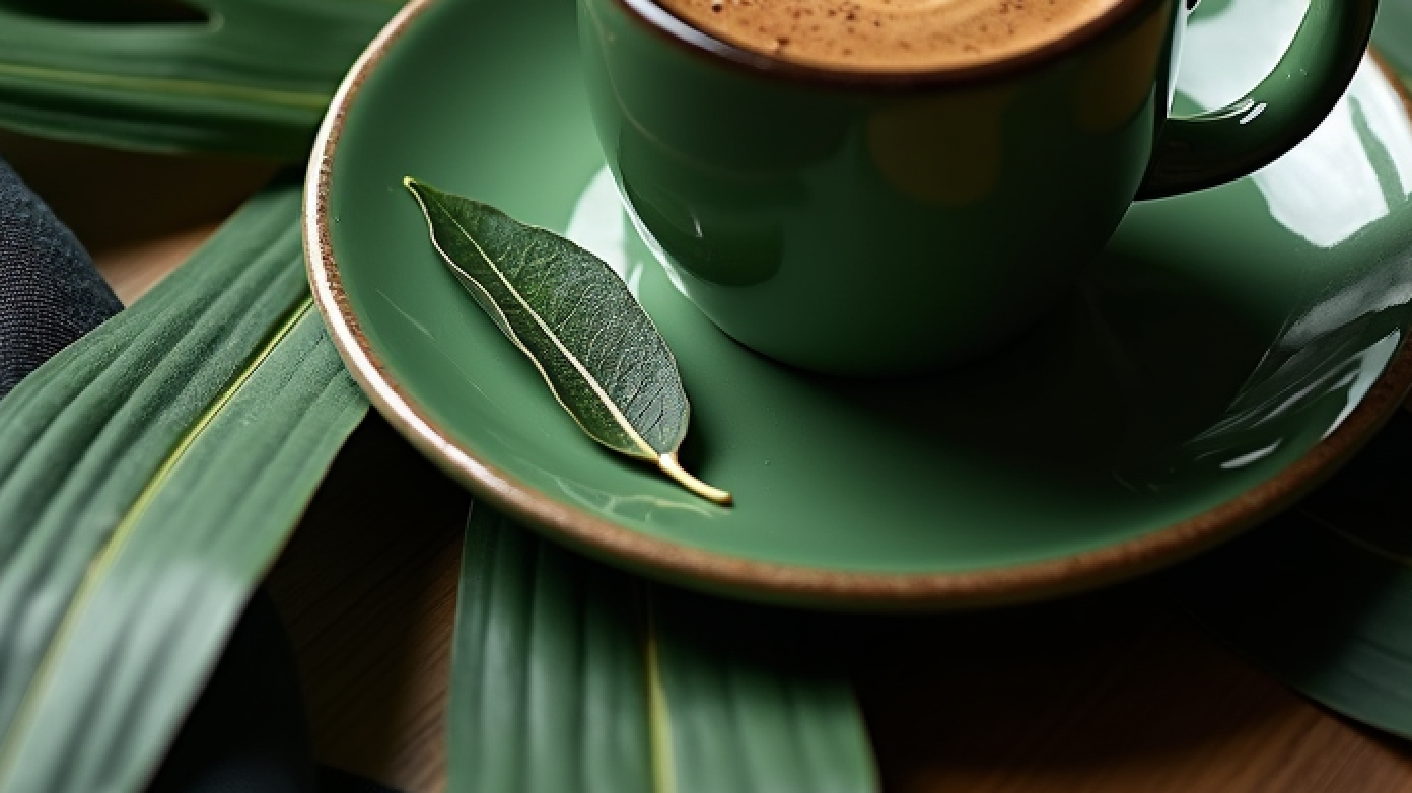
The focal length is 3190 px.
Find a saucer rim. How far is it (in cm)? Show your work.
Location: (826, 579)
Opposite edges: (321, 313), (1325, 479)
Span in pixels = √((1325 - 321)² + (479 - 313)²) = 1018 px
Actual span ≈ 12.6 cm
Depth = focal length × actual span / span in pixels = 3190 × 12.6 / 1018 = 39.5 cm
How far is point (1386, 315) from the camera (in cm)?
42.5
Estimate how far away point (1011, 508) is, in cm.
40.4
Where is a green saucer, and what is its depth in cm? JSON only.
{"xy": [889, 463], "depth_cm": 41.3}
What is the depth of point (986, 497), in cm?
40.6
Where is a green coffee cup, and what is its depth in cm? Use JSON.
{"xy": [946, 140], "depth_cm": 39.3}
